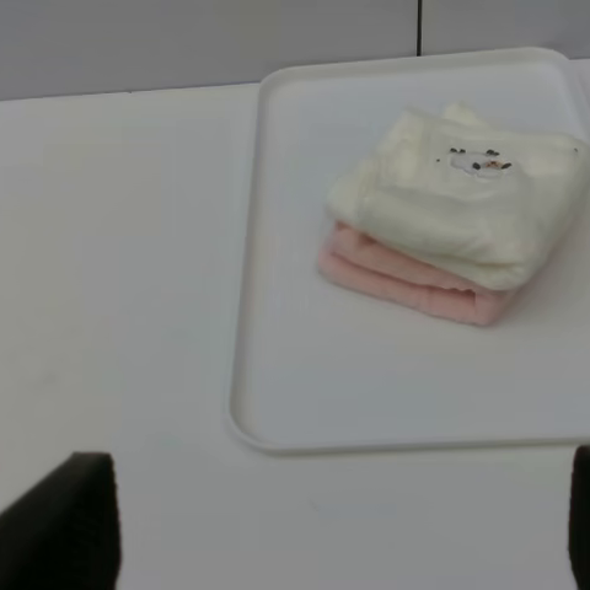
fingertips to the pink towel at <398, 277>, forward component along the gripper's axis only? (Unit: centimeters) 32.5 centimeters
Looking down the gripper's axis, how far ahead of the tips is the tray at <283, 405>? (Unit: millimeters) 279 millimeters
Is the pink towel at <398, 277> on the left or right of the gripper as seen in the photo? Right
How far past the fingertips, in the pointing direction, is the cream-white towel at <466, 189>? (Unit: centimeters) 33.3 centimeters
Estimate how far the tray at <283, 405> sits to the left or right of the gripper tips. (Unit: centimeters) Left: 1.6 centimeters
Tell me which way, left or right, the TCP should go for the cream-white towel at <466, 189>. Right
